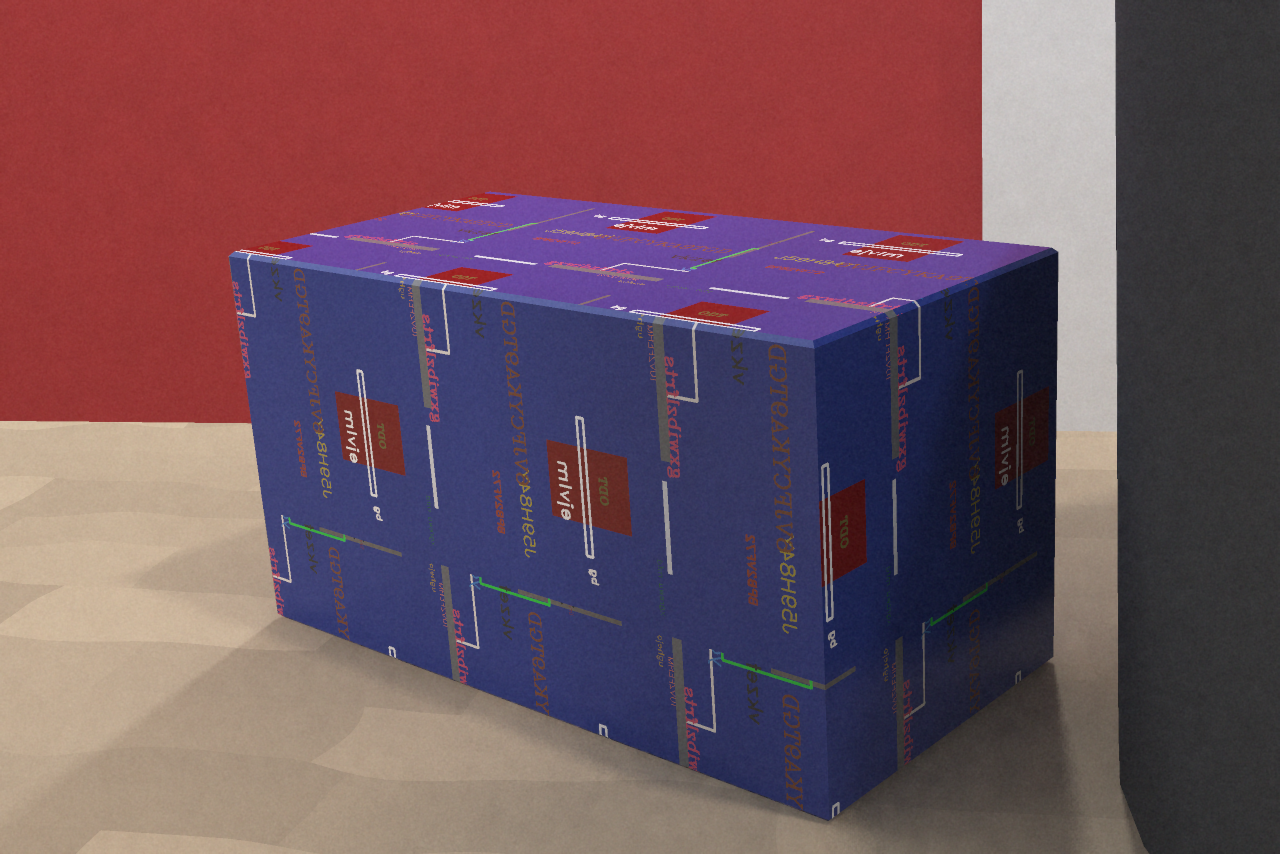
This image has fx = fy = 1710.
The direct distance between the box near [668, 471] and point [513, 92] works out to 242 cm.
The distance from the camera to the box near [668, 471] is 25 cm.
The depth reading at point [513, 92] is 260 cm.
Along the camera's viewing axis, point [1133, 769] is 24 cm out.
